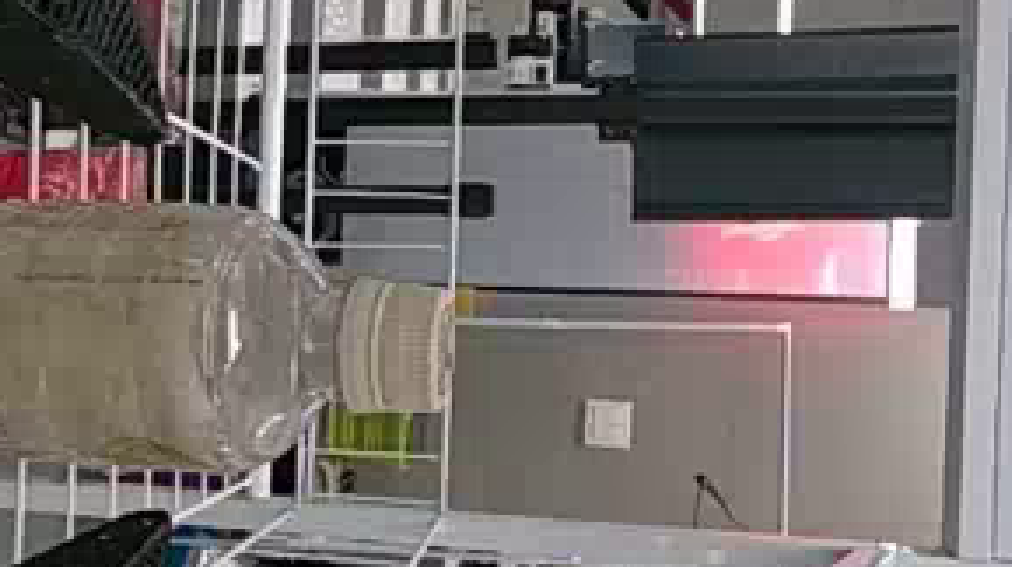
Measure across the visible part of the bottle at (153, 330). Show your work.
Physical size ≈ 5.7 cm
Opposite edges: (149, 465), (157, 206)
Apparent size = sqrt((157 - 149)^2 + (465 - 206)^2) = 259 px
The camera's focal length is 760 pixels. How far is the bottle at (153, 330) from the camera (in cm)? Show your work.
Distance = focal length * physical size / apparent size = 760 * 5.7 / 259 = 16.7 cm
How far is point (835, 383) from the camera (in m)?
1.90
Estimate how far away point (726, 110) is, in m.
1.26
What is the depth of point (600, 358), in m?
2.00
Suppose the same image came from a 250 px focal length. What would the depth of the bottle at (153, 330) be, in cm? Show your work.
Distance = focal length * physical size / apparent size = 250 * 5.7 / 259 = 5.5 cm
